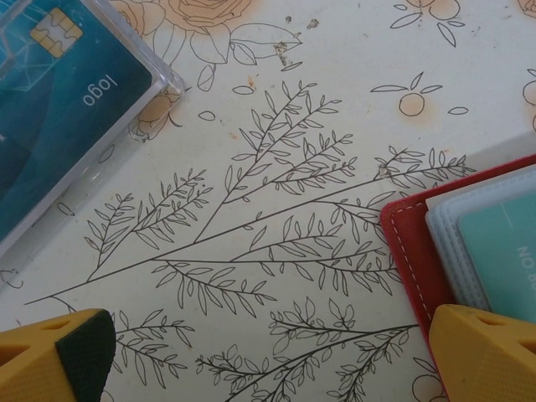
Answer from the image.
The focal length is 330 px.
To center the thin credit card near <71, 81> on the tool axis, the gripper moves 2.4 inches to the left and 2.4 inches up.
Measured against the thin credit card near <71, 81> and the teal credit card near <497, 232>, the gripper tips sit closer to the teal credit card.
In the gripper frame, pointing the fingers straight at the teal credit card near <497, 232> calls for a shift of 2.4 inches to the right and 1.0 inches up.
